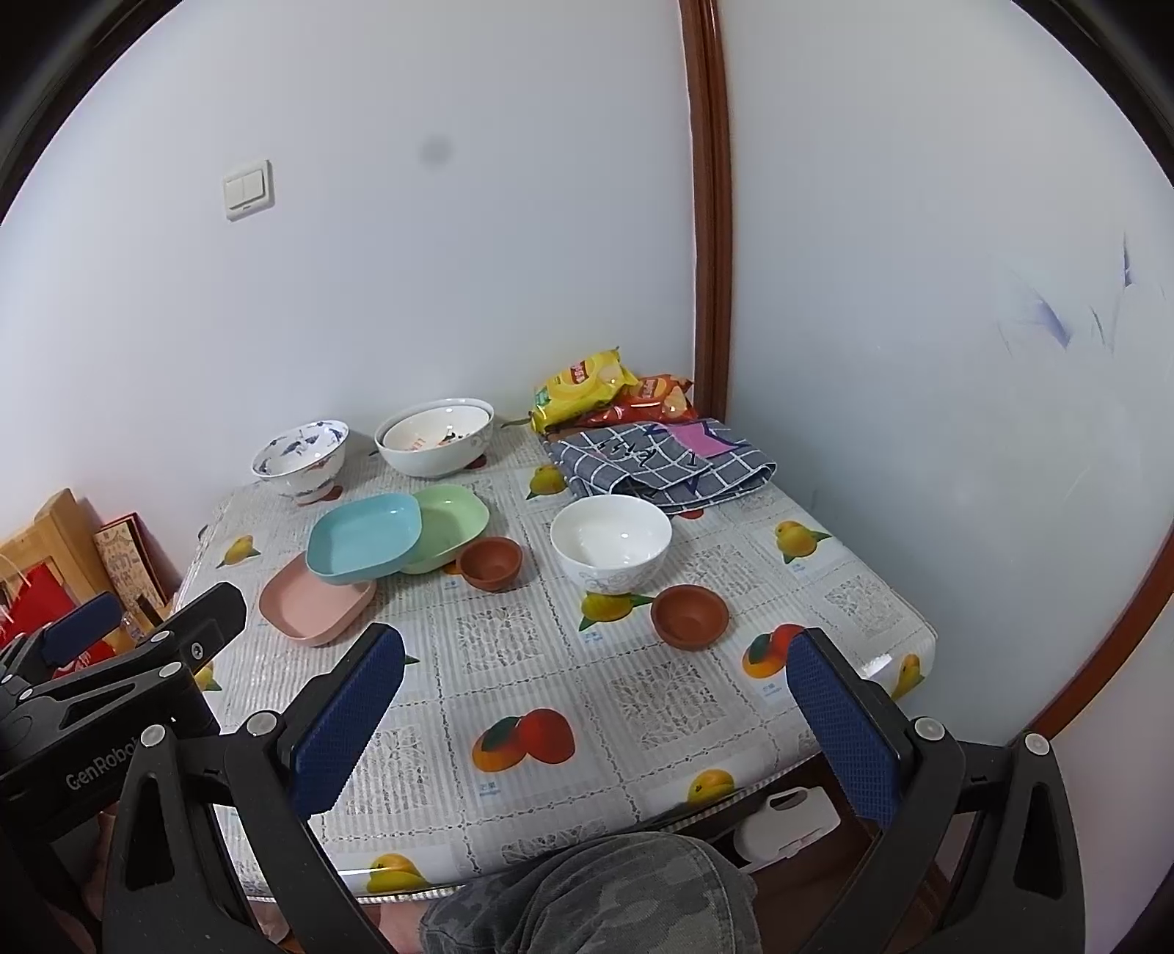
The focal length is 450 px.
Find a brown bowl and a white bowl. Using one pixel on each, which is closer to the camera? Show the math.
Brown bowl: pixel (690, 617), depth ≈ 41.5 cm
White bowl: pixel (609, 541), depth ≈ 50.5 cm
Compare the depths: 41.5 < 50.5
Answer: brown bowl
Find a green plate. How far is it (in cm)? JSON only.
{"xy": [454, 514], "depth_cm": 58.2}
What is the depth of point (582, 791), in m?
0.29
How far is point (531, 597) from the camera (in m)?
0.46
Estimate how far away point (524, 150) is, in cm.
57.5
